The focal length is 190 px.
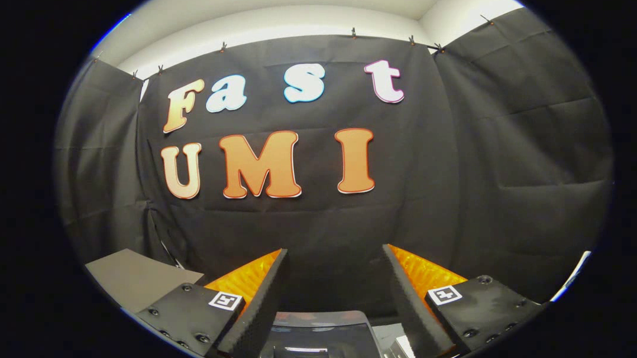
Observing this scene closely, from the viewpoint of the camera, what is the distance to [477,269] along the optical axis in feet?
2.137

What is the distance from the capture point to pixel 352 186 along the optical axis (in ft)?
2.783

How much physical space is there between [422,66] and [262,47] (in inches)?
41.13

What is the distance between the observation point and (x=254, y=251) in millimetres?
891

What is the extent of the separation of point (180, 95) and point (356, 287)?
66.98 inches

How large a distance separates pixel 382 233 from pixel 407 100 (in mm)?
806

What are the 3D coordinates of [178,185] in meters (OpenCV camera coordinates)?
(-0.814, 0.051, 0.910)

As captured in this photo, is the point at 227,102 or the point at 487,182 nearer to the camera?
the point at 487,182

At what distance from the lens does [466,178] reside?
80.7cm

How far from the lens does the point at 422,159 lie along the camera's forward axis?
0.855 meters

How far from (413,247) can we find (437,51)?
1.552m

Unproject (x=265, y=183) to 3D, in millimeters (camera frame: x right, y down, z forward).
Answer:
(-242, 24, 867)

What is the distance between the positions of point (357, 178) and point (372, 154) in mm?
147

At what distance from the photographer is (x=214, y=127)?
2.931ft

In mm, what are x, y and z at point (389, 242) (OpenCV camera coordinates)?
(339, 359, 854)

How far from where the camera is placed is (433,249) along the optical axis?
2.701ft

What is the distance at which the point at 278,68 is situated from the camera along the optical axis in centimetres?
91.6

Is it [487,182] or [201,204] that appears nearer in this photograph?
[487,182]

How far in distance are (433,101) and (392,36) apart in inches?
28.34

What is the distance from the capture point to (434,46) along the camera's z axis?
3.118 ft
